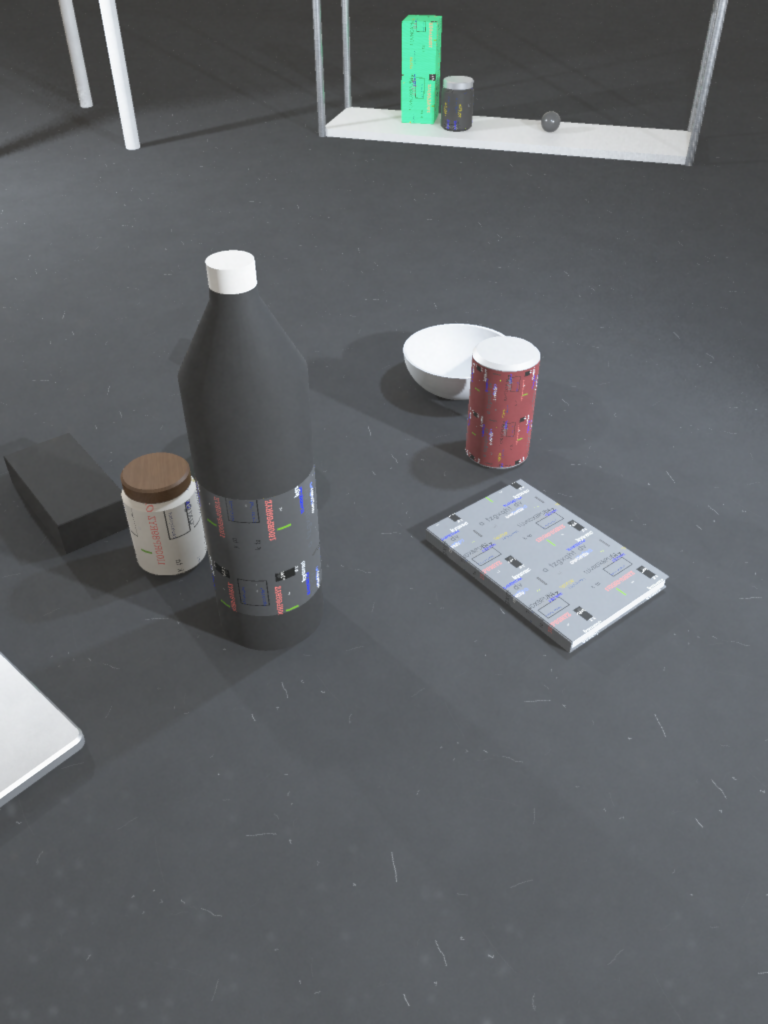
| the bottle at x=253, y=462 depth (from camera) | 58 cm |
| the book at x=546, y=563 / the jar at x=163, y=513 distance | 33 cm |
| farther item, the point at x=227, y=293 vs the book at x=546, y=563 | the book at x=546, y=563 |
